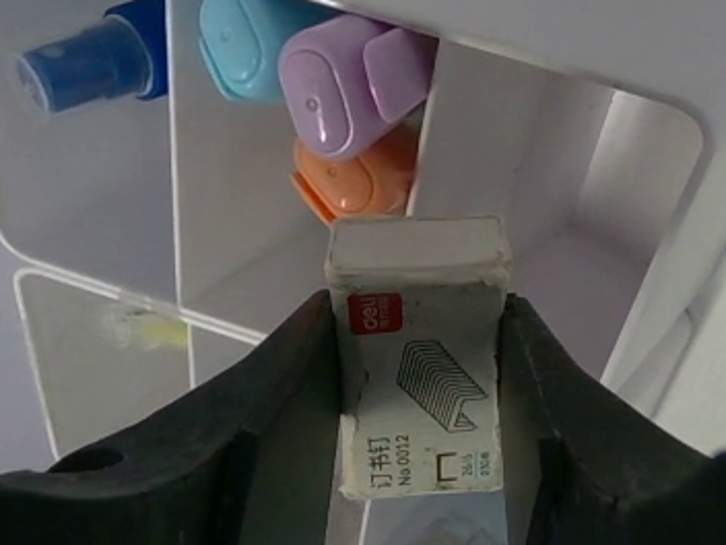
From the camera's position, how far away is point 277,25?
0.490 feet

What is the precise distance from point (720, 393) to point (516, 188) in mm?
101

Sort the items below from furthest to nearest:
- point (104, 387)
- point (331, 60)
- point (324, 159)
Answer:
point (104, 387), point (324, 159), point (331, 60)

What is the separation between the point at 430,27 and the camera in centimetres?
14.3

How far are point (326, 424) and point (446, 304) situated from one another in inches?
1.03

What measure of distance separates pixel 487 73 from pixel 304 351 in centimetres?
7.6

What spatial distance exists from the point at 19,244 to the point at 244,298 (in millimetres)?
61

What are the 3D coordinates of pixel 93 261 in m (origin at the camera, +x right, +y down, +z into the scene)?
(-0.070, -0.003, 0.223)

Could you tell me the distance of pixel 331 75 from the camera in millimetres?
137

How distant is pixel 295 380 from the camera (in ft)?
0.346

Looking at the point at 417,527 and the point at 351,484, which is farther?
the point at 417,527

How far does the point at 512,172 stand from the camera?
198 millimetres

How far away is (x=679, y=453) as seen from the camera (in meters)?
0.078

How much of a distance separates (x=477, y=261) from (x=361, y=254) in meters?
0.019

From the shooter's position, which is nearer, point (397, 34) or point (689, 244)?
point (397, 34)

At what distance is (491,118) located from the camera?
6.81 inches

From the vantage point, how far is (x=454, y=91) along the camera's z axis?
155 millimetres

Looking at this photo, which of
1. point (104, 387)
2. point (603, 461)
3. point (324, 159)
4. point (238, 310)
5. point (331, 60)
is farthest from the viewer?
point (104, 387)

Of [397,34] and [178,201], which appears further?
[178,201]

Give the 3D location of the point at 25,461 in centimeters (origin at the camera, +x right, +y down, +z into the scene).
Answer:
(-25.3, 14.1, 65.3)

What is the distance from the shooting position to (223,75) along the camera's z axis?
15.4cm

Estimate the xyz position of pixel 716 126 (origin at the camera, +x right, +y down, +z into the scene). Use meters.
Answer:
(0.063, -0.026, 0.137)
